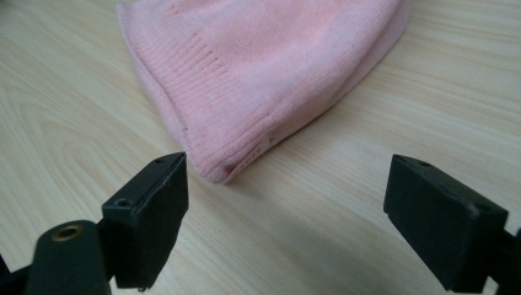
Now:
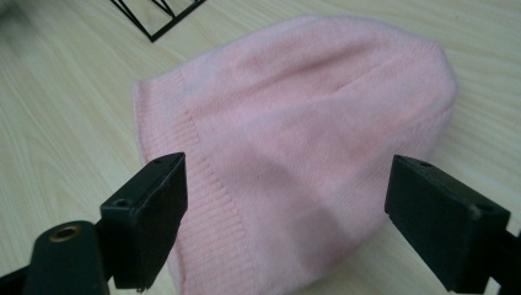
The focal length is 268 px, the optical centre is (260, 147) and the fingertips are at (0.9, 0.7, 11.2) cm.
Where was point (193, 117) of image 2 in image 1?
[179, 10]
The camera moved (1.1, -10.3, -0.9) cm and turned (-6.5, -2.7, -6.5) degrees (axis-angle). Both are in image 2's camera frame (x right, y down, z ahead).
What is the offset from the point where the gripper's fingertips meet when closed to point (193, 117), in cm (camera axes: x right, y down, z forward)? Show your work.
Match in image 1: (179, 10)
Lens distortion: small
Corrected for the turn = (179, 10) rotated by (6.5, 2.7, 6.5) degrees = (206, -37)
Parallax in y = -37 − 117 = -154 px
Pixels from centre = -37 − 147 = -184 px
Depth = (focal length × move down − pixels from centre × move ahead) ÷ parallax = (268 × (-10.3) − (-184) × (-0.9)) ÷ (-154) = (-2760.4 − 165.6) ÷ (-154) = -2926 ÷ (-154) = 19.0 cm
Right of the camera = (x − centre x) × depth ÷ focal length = (193 − 260) × 19.0 ÷ 268 = -4.8 cm
Down from the camera = (y − centre y) × depth ÷ focal length = (117 − 147) × 19.0 ÷ 268 = -2.1 cm
Offset = (right, down, depth) − fingertips = (-4.8, -2.1, 19.0) − (0.9, 0.7, 11.2) = (-5.7, -2.8, 7.8) cm
Between the fingers? no
